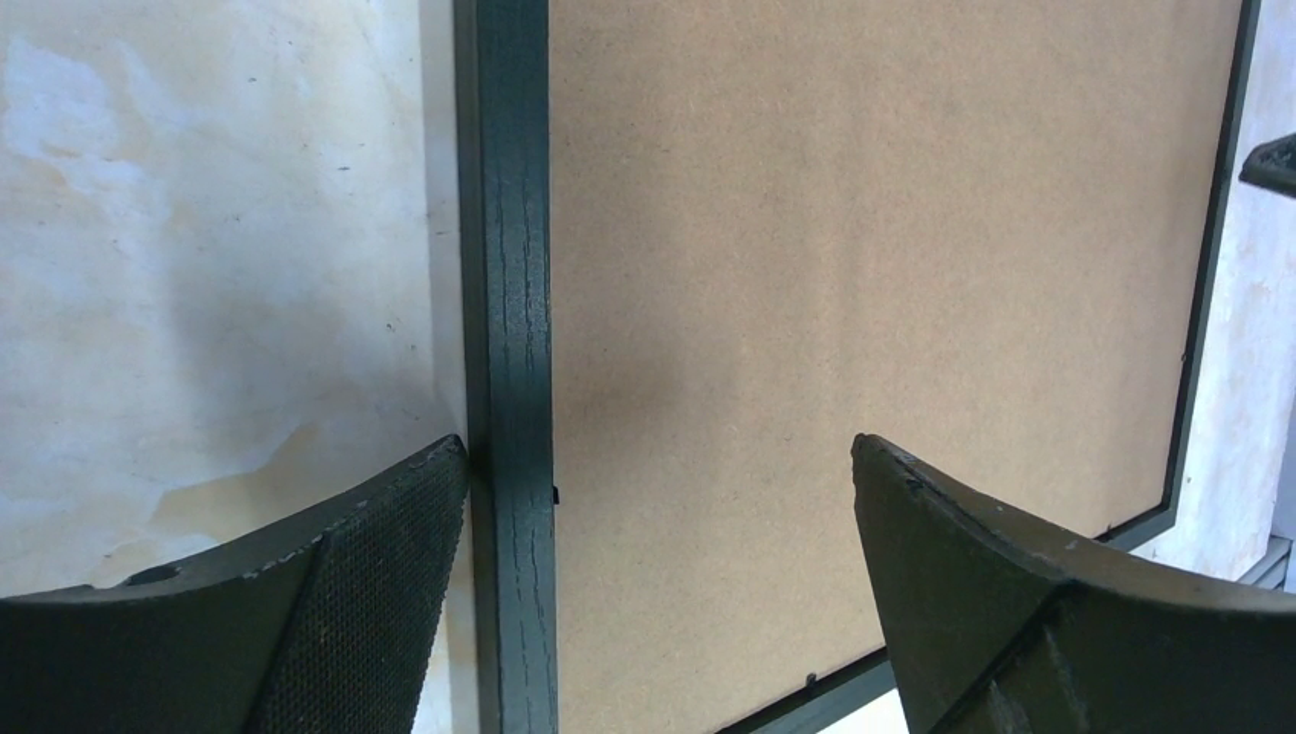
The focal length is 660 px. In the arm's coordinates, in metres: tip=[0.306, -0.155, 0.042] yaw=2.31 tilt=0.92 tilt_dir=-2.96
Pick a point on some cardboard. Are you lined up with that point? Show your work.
Cardboard: at (887, 230)
Spot straight below the gripper: (601, 431)
Gap right in the picture ≈ 0.109 m
Gap up in the picture ≈ 0.056 m
Picture right, in the arm's axes = (cos(yaw), sin(yaw)) = (cos(2.31), sin(2.31)) = (-0.674, 0.739)
Picture up, in the arm's axes = (-sin(yaw), cos(yaw)) = (-0.739, -0.674)
Move = gap right × picture right + gap up × picture up = 0.109 × (-0.674, 0.739) + 0.056 × (-0.739, -0.674) = (-0.115, 0.043) m
New position = tip + move = (0.306, -0.155) + (-0.115, 0.043) = (0.191, -0.112) m
Length of the move = √((-0.115)² + 0.043²) = 0.123 m
Lined up (within 0.02 m)? 0.123 ≥ 0.02, so no
